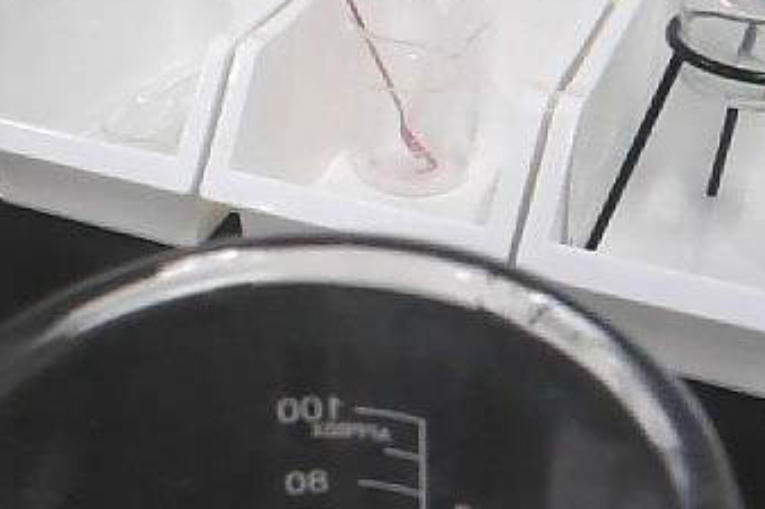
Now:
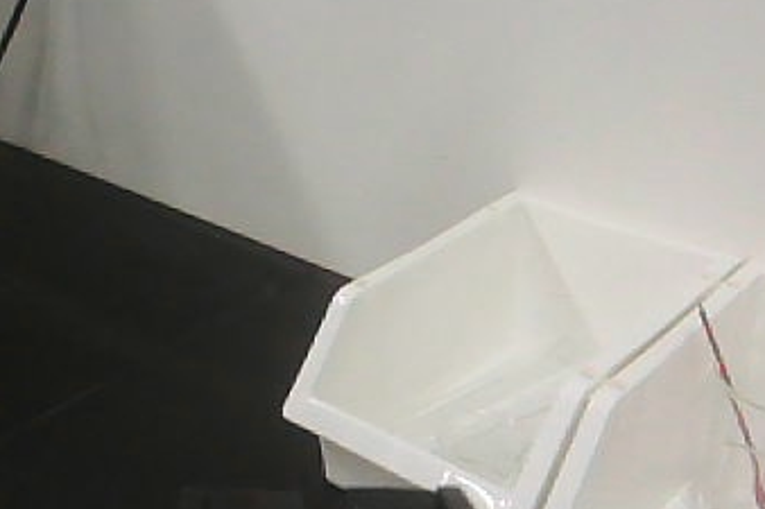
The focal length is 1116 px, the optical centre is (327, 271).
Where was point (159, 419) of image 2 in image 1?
out of view
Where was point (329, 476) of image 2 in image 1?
[2, 194]
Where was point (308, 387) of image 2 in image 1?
out of view
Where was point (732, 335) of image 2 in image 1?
out of view
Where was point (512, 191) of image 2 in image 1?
out of view
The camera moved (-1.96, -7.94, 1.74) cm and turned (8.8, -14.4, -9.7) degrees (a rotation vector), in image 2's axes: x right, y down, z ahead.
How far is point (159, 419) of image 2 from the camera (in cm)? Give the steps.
In image 1: out of view, so can't triangulate
Depth by eye: about 70.3 cm
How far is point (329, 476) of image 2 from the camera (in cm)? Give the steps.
In image 1: (2, 194)
Lens distortion: small
Corrected for the turn = (2, 194) rotated by (-8.8, 14.4, 9.7) degrees = (293, 337)
Shift in y = 337 - 476 = -139 px
Pixels from centre = 337 - 271 = 66 px
Depth = (focal length * move down - pixels from centre * move ahead) / shift = (1116 * (-7.94) - 66 * 1.74) / (-139) = (-8861.04 - 114.84) / (-139) = -8975.88 / (-139) = 64.6 cm
